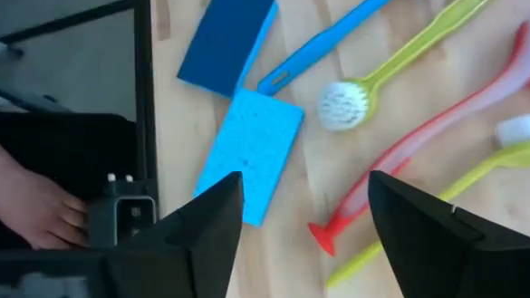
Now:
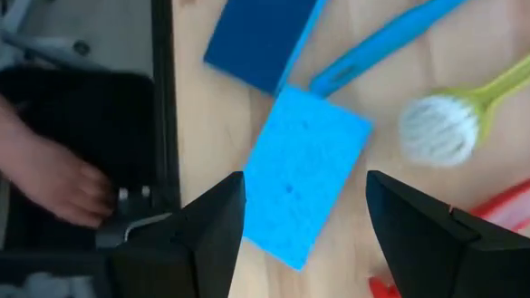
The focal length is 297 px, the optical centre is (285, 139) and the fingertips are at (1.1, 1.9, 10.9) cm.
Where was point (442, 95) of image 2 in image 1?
[341, 81]
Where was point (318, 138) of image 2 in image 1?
[265, 124]
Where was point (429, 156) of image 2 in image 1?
[338, 122]
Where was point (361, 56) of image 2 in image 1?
[292, 65]
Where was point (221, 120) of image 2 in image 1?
[191, 119]
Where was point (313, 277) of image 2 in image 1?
[267, 228]
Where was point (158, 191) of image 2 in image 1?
[139, 181]
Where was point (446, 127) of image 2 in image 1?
[345, 101]
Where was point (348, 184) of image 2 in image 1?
[289, 155]
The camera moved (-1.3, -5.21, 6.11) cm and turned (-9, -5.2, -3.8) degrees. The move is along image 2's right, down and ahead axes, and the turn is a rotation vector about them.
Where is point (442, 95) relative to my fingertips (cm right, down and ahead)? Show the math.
In image 1: (341, 81)
Lens distortion: small
With the camera's turn undone = (341, 81) rotated by (9, 5.2, 3.8) degrees = (378, 34)
Disparity in x = 378 - 442 = -64 px
Pixels from centre = 378 - 285 = 93 px
Depth = (focal length * move right - pixels from centre * move ahead) / disparity = (297 * (-1.3) - 93 * 6.11) / (-64) = (-386.1 - 568.23) / (-64) = -954.33 / (-64) = 14.9 cm
Right of the camera = (x - centre x) * depth / focal length = (442 - 285) * 14.9 / 297 = 7.9 cm
Down from the camera = (y - centre y) * depth / focal length = (95 - 139) * 14.9 / 297 = -2.2 cm
Offset = (right, down, depth) - fingertips = (7.9, -2.2, 14.9) - (1.1, 1.9, 10.9) = (6.8, -4.1, 4.0) cm
Between the fingers? no
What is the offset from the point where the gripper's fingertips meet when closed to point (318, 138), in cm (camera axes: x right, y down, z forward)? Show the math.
In image 1: (265, 124)
Lens distortion: small
With the camera's turn undone = (265, 124) rotated by (9, 5.2, 3.8) degrees = (295, 76)
Disparity in y = 76 - 138 = -62 px
Pixels from centre = 76 - 139 = -63 px
Depth = (focal length * move down - pixels from centre * move ahead) / disparity = (297 * (-5.21) - (-63) * 6.11) / (-62) = (-1547.37 - (-384.93)) / (-62) = -1162.44 / (-62) = 18.7 cm
Right of the camera = (x - centre x) * depth / focal length = (318 - 285) * 18.7 / 297 = 2.1 cm
Down from the camera = (y - centre y) * depth / focal length = (138 - 139) * 18.7 / 297 = -0.1 cm
Offset = (right, down, depth) - fingertips = (2.1, -0.1, 18.7) - (1.1, 1.9, 10.9) = (1.0, -2.0, 7.8) cm
Between the fingers? no
